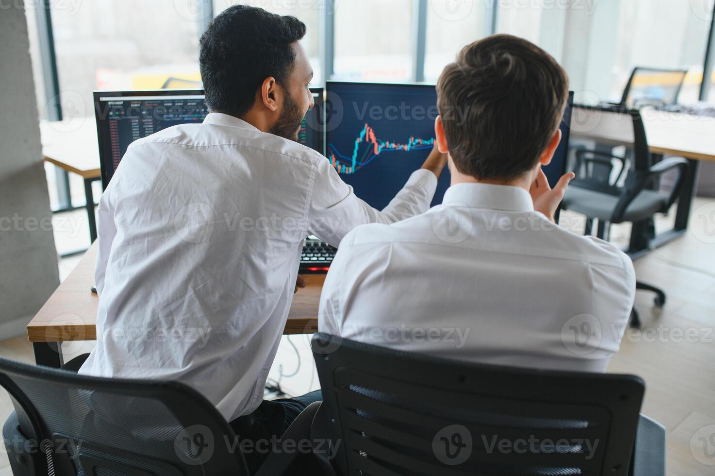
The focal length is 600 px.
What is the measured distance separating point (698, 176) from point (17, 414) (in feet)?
17.2

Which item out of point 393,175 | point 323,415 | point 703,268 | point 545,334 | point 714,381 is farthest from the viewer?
point 703,268

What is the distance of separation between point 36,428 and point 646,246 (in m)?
3.81

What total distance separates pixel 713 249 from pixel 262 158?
374cm

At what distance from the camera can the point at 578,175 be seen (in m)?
3.81

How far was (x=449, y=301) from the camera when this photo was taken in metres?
0.91

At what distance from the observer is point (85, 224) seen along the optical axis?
4246 mm

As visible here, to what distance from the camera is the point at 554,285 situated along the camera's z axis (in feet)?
2.92

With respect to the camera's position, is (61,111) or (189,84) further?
(61,111)

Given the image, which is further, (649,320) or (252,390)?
(649,320)

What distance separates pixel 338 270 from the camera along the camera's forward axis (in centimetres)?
101

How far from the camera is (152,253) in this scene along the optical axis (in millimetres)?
1164

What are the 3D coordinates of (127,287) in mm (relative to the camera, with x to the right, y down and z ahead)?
(-442, 96, 1161)

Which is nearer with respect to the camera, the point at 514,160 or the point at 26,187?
the point at 514,160

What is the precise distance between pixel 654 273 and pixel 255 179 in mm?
3101

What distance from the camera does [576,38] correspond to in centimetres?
663

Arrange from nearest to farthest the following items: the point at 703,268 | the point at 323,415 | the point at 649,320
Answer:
the point at 323,415 < the point at 649,320 < the point at 703,268

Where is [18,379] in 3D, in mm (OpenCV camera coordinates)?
(-486, 203, 865)

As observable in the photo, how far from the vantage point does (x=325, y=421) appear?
3.68 feet

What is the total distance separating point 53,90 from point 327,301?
3918 mm

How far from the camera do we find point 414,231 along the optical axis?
0.96 m

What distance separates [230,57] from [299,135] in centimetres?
55

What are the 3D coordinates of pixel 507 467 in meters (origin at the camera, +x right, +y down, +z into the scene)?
(0.22, 0.33, 0.87)
